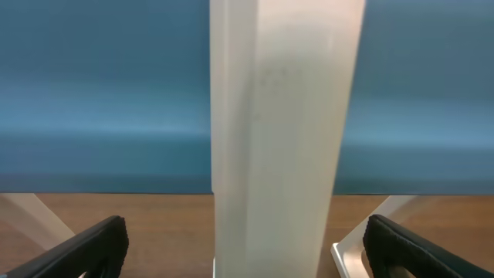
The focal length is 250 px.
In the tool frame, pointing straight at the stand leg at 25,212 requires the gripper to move down.
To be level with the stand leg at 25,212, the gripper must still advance 49 mm.
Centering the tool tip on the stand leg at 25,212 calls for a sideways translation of 149 mm to the left.
